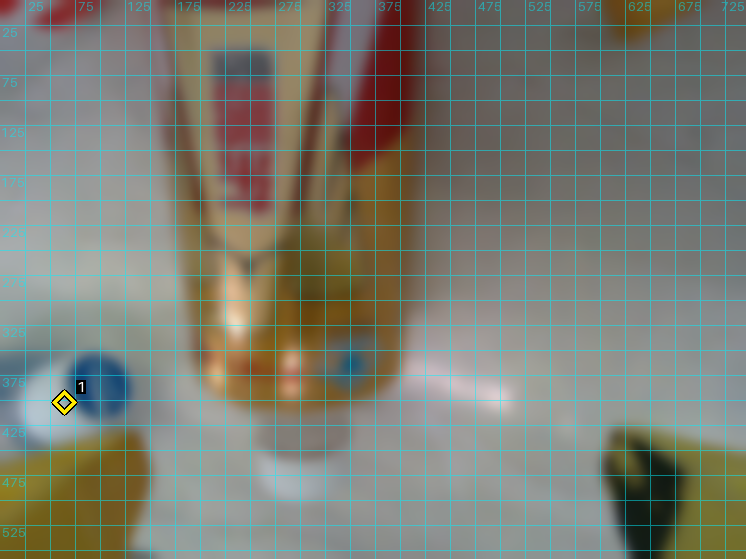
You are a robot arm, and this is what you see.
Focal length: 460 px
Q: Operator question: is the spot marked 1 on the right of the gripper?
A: No.
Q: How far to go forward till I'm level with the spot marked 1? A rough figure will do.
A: ~5 cm.
